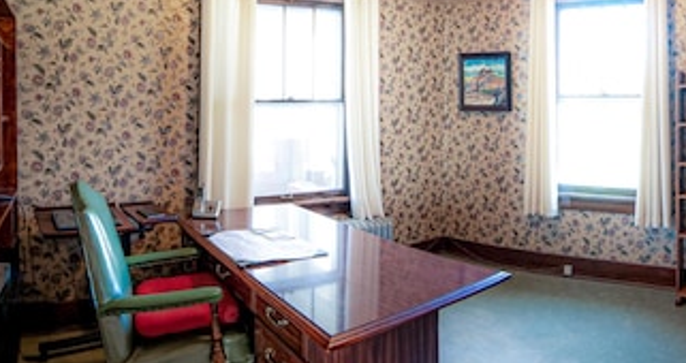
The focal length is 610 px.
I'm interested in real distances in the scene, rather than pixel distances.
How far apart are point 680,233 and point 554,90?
4.64ft

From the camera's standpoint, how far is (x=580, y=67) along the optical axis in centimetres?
458

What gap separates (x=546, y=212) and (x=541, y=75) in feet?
3.58

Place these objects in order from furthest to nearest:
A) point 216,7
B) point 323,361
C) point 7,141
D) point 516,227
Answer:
point 516,227
point 216,7
point 7,141
point 323,361

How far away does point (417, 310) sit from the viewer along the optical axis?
1871 millimetres

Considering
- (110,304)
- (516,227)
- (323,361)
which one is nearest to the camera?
(323,361)

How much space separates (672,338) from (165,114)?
137 inches

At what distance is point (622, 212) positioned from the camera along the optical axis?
4471 millimetres

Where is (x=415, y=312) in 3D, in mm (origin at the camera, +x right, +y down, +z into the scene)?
(228, 389, 1859)

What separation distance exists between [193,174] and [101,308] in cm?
213

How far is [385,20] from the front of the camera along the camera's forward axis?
16.0 feet

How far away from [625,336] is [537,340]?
0.54 metres

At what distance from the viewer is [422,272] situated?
2254mm

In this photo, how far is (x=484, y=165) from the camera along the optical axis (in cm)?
510

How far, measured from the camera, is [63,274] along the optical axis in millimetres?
4106

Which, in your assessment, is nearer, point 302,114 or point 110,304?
point 110,304

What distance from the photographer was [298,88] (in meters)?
4.67

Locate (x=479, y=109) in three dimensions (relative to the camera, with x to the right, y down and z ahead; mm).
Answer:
(1180, -612, 5039)

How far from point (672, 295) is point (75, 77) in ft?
13.9

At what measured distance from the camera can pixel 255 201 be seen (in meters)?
4.63

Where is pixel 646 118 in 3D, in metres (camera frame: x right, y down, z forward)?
(2.22, -0.45, 4.14)

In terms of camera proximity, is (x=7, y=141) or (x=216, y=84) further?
(x=216, y=84)

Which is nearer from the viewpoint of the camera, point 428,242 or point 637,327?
point 637,327
